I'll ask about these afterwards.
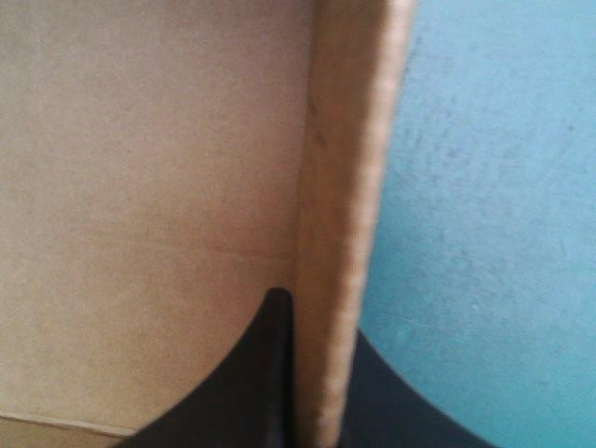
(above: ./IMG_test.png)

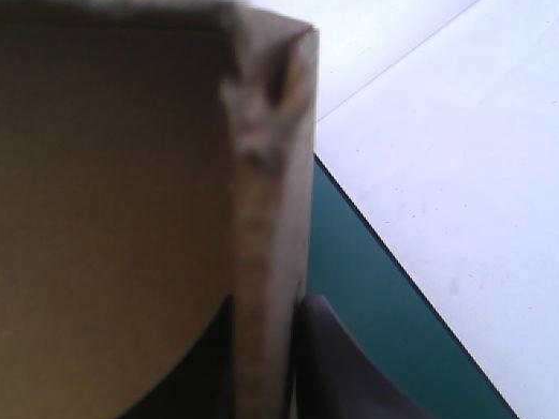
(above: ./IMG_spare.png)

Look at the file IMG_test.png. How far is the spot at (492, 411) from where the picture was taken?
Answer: 21.8 cm.
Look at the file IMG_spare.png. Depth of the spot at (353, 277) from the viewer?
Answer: 28.7 cm.
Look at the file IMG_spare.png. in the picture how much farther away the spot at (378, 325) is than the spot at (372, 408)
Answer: 21.2 cm.
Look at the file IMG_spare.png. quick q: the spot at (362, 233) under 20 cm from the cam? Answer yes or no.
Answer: No.
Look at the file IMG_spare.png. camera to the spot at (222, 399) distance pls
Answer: 7.8 cm.
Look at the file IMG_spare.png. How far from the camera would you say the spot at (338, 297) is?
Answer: 28.7 cm.
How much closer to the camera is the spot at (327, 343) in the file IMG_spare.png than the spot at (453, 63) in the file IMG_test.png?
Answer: 11.1 cm.
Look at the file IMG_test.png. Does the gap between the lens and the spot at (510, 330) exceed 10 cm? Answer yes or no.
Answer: Yes.
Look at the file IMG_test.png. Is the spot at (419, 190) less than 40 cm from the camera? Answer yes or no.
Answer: Yes.
